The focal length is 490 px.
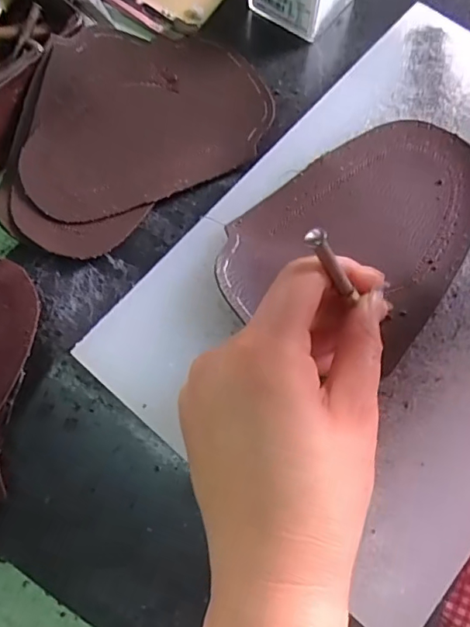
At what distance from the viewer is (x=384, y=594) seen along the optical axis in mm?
206

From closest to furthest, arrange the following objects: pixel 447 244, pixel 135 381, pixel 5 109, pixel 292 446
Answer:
pixel 292 446 < pixel 135 381 < pixel 447 244 < pixel 5 109

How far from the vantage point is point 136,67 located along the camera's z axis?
1.050ft

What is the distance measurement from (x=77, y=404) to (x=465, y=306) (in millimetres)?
207

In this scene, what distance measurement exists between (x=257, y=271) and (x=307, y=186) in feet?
0.19

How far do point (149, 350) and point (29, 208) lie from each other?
121 millimetres

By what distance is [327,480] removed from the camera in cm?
15.5

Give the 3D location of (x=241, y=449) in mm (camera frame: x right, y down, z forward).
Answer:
(2, 45, 160)

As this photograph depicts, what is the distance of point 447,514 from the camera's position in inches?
8.48

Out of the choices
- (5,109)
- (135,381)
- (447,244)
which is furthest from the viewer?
(5,109)

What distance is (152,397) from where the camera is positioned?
0.761 feet

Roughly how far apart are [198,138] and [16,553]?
251 millimetres

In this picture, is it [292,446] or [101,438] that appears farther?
[101,438]

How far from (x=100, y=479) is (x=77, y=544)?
0.106 ft

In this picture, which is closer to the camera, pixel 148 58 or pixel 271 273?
pixel 271 273

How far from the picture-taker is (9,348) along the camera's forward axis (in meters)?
0.25

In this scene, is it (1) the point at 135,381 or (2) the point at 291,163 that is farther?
(2) the point at 291,163

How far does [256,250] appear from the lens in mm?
251

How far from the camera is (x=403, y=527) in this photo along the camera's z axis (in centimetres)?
21.5

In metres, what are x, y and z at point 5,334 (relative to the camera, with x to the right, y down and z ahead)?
(-0.119, 0.011, 0.255)

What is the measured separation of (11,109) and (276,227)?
19.5cm

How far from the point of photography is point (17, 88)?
31.4 centimetres

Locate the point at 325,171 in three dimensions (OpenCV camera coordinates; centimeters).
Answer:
(4.9, -7.6, 27.0)
